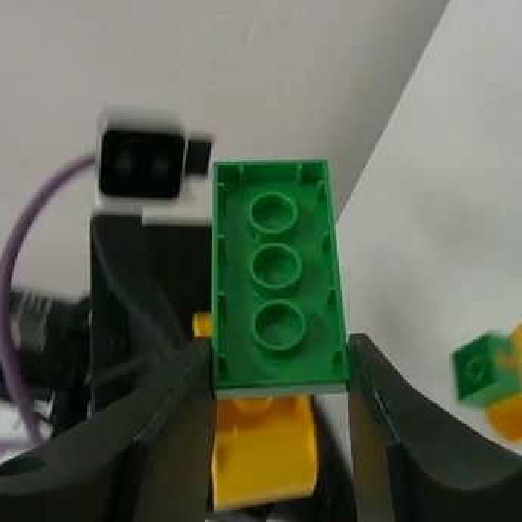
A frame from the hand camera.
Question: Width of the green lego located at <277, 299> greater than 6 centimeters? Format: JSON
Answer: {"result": false}

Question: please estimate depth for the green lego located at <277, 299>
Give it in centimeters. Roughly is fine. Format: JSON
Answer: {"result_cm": 15}

